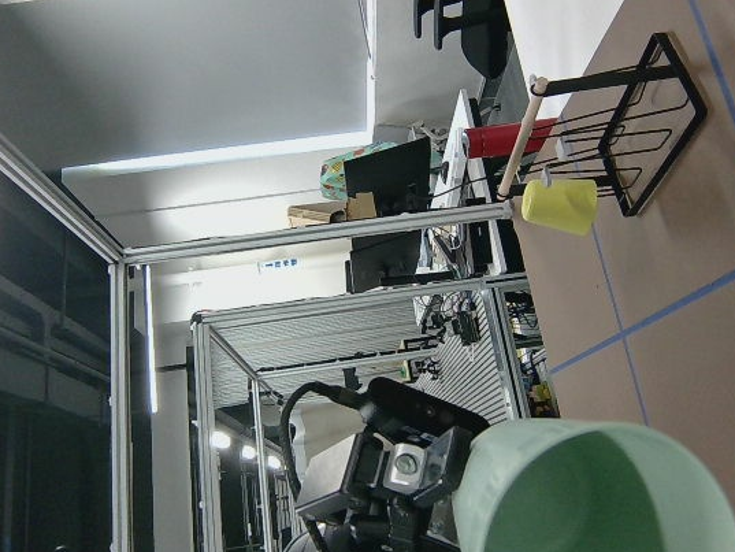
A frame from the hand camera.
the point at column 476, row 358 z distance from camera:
230 cm
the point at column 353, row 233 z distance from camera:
148 cm
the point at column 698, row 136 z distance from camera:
72 cm
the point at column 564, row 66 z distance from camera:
132 cm
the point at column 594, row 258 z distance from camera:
106 cm
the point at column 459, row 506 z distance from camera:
22 cm
